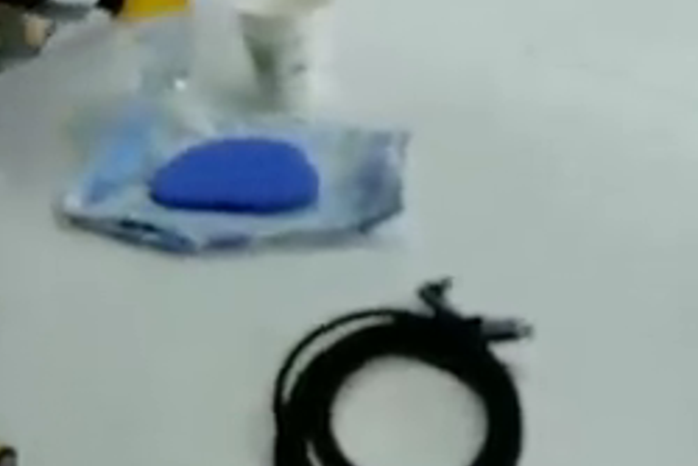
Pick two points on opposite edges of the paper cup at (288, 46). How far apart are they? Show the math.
Physical size ≈ 5.7 cm
Edge pixels: (247, 46), (325, 46)
Size in the image = 325 - 247 = 78 px
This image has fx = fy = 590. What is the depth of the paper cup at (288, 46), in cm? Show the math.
Depth = focal length * physical size / size in the image = 590 * 5.7 / 78 = 43.1 cm
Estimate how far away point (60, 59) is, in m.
0.579
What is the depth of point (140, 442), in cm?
22.9
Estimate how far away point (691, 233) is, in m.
0.316
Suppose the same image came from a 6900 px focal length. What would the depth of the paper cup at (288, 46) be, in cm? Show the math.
Depth = focal length * physical size / size in the image = 6900 * 5.7 / 78 = 504.2 cm
